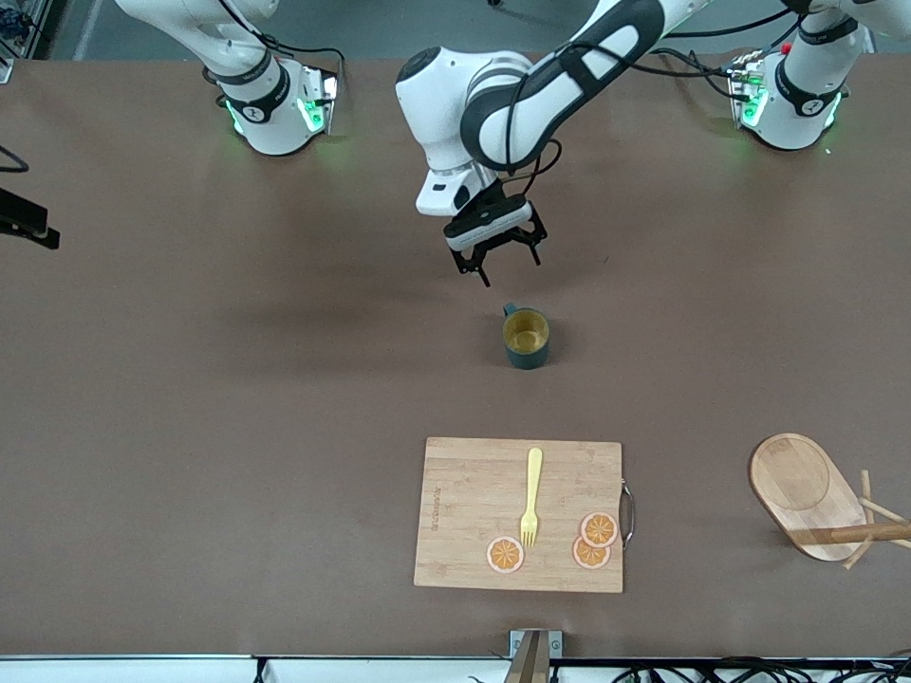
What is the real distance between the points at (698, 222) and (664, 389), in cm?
35.3
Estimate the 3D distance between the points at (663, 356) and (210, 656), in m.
0.882
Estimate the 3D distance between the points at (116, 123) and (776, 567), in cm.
155.1
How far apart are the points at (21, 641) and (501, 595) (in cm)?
74.6
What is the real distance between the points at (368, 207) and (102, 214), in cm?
53.3
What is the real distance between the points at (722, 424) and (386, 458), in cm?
58.0
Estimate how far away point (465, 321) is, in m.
1.156
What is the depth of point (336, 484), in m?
1.056
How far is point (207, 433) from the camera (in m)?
1.091
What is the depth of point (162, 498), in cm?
105.3
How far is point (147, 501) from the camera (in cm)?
105.0
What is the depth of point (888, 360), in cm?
111.5
